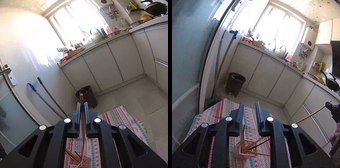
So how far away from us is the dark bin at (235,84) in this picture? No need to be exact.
100 centimeters
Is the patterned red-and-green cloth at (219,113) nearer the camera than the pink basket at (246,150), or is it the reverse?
the pink basket
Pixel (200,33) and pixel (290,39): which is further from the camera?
pixel (290,39)
